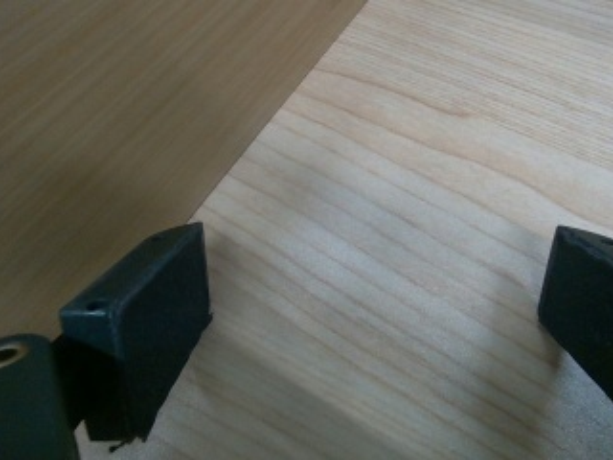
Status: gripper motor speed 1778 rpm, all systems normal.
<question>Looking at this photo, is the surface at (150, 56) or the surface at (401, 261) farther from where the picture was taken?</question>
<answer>The surface at (401, 261).</answer>
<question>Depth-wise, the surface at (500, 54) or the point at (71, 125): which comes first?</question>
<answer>The point at (71, 125).</answer>
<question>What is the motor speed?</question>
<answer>1778 rpm</answer>
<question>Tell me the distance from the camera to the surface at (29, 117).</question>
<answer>6.9 cm.</answer>
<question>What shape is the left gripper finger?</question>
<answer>It is a blocky wedge with flat sides and straight edges.</answer>
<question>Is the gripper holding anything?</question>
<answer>No, it's empty.</answer>
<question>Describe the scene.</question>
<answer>Two dark gripper fingers reach in from the left and right edges over a pale wood-grain surface. A darker brown wood-grain area fills the upper left, meeting the pale surface along a diagonal line. Nothing is held between the fingers.</answer>
